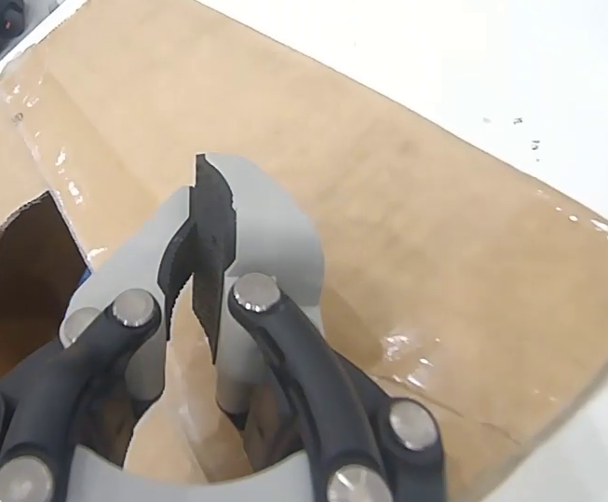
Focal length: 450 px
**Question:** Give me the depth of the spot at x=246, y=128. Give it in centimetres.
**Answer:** About 16.2 centimetres.

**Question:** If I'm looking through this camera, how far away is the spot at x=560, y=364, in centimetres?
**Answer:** About 10.9 centimetres.

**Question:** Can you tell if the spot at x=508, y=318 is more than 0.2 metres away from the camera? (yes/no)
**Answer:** No.

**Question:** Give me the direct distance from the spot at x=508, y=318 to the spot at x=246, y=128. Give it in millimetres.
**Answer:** About 102 millimetres.

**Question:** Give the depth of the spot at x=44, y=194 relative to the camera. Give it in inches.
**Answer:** About 7.3 inches.

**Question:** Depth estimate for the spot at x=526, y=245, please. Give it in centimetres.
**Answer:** About 12.1 centimetres.

